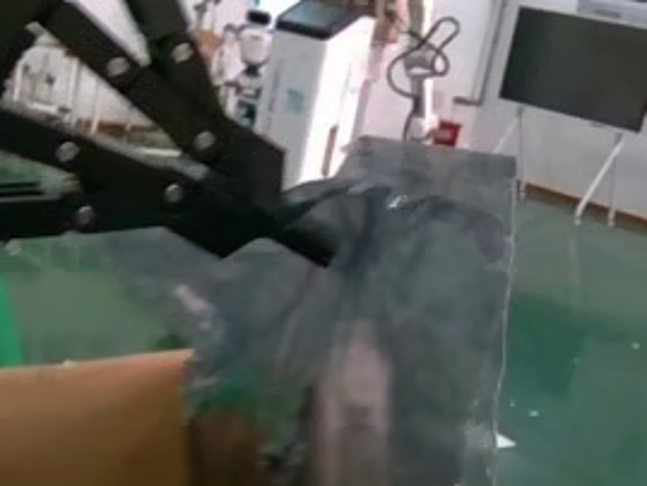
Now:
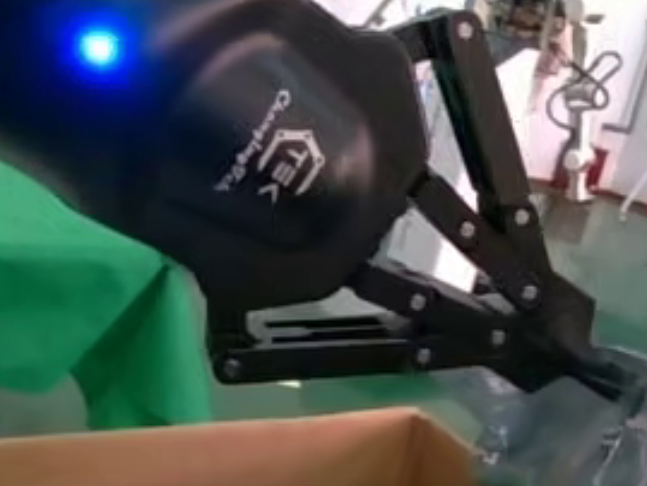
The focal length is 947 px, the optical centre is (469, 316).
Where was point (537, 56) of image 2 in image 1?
[374, 24]
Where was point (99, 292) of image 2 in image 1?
out of view
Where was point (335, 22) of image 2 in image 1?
out of view
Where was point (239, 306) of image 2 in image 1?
out of view
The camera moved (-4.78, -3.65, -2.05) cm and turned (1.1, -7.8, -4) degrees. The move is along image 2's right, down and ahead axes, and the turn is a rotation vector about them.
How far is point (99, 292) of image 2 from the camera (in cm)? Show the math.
Match in image 1: out of view, so can't triangulate
Depth by eye ~ 134.4 cm
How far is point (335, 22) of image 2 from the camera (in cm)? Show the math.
Match in image 1: out of view, so can't triangulate
Depth by eye ~ 22.2 cm
